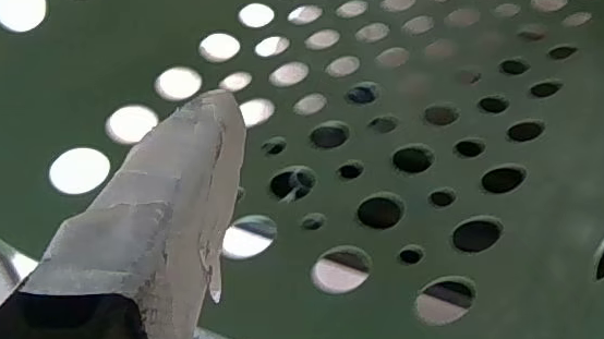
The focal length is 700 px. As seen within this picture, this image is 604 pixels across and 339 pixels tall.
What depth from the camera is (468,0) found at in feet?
1.113

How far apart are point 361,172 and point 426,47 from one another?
8.0 cm

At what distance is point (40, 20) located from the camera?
303 millimetres

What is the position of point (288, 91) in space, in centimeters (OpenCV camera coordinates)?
(-0.5, -3.5, 32.3)

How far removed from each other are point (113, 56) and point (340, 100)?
97 millimetres

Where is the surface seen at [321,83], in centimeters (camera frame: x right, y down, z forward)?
(0.9, -3.9, 32.2)

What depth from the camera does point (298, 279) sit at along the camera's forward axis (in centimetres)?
24.7

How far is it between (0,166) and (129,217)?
20.7 cm

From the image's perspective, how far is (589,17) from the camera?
0.307 meters

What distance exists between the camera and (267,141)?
0.992ft

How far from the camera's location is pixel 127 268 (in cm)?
8.8

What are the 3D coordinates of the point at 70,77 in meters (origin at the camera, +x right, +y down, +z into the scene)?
(-0.091, -0.038, 0.308)

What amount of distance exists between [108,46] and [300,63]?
0.081 m

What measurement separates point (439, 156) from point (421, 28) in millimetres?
85

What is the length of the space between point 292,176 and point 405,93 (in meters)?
0.062

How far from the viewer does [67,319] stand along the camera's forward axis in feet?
0.268

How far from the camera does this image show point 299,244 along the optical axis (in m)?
0.259

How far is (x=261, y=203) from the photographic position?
278mm
